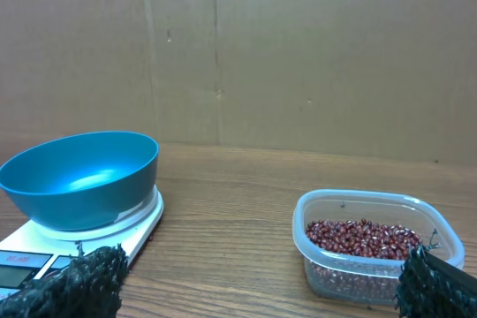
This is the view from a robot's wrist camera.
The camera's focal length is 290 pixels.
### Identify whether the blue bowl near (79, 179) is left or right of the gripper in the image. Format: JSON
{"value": "left"}

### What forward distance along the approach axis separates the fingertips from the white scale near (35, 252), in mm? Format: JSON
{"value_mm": 166}

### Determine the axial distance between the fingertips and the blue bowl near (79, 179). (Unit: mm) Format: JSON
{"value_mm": 278}

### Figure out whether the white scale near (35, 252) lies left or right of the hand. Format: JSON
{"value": "left"}

